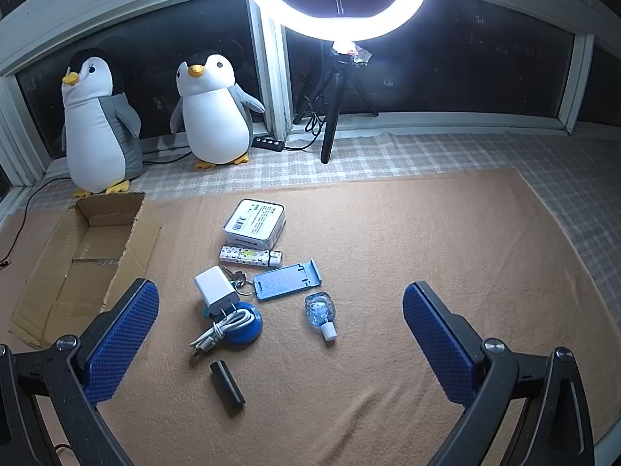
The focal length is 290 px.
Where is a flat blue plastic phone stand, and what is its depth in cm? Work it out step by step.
Position in the image: (288, 279)
Opposite edges: (255, 290), (318, 272)
Apparent size = sqrt((318 - 255)**2 + (290 - 272)**2) = 66 px
Actual size ~ 7.9 cm
Distance from the camera = focal length * actual size / apparent size = 290 * 7.9 / 66 = 34.7 cm
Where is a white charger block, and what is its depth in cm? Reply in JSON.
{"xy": [215, 287], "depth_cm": 30.5}
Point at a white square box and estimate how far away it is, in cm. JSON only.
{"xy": [255, 224], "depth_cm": 38.7}
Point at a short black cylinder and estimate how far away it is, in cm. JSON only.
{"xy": [226, 381], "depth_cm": 24.0}
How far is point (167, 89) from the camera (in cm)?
56.3
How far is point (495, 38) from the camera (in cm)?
45.7
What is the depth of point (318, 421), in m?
0.214
